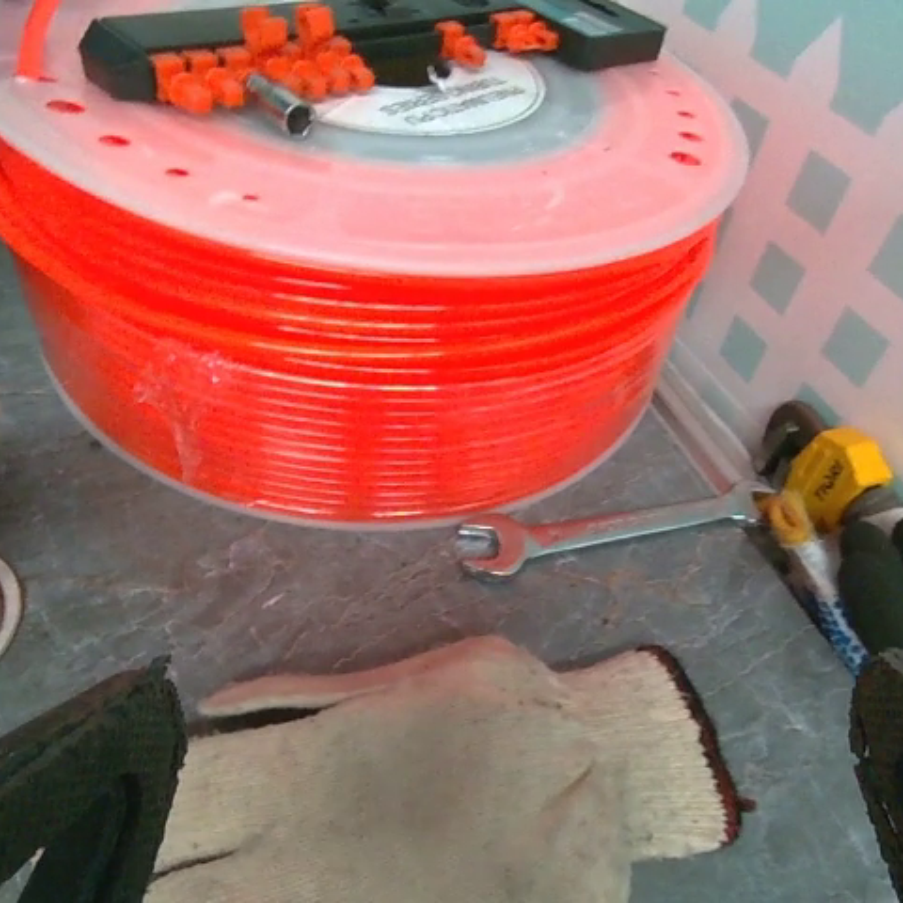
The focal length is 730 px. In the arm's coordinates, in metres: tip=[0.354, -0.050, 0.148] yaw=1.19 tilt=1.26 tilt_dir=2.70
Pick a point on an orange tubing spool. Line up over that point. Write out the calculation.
Orange tubing spool: pixel (300, 390)
Spot straight below the gripper: below the image
Gap right in the image ≈ -0.053 m
Gap up in the image ≈ 0.132 m
Image right, in the arm's axes = (cos(yaw), sin(yaw)) = (cos(1.19), sin(1.19)) = (0.372, 0.928)
Image up, in the arm's axes = (-sin(yaw), cos(yaw)) = (-0.928, 0.372)
Move = gap right * image right + gap up * image up = -0.053 * (0.372, 0.928) + 0.132 * (-0.928, 0.372) = (-0.142, 0.000) m
Target = tip + move = (0.354, -0.050) + (-0.142, 0.000) = (0.212, -0.050) m
Length of the move = sqrt((-0.142)^2 + 0.000^2) = 0.142 m
Already lined up (within 0.02 m)? 0.142 >= 0.02, so no
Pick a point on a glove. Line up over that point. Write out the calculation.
Glove: pixel (459, 772)
Spot straight below the gripper: below the image
Gap right in the image ≈ 0.007 m
Gap up in the image ≈ 0.030 m
Image right, in the arm's axes = (cos(yaw), sin(yaw)) = (cos(1.19), sin(1.19)) = (0.372, 0.928)
Image up, in the arm's axes = (-sin(yaw), cos(yaw)) = (-0.928, 0.372)
Move = gap right * image right + gap up * image up = 0.007 * (0.372, 0.928) + 0.030 * (-0.928, 0.372) = (-0.025, 0.018) m
Target = tip + move = (0.354, -0.050) + (-0.025, 0.018) = (0.329, -0.032) m
Length of the move = sqrt((-0.025)^2 + 0.018^2) = 0.031 m
Already lined up (within 0.02 m)? 0.031 >= 0.02, so no
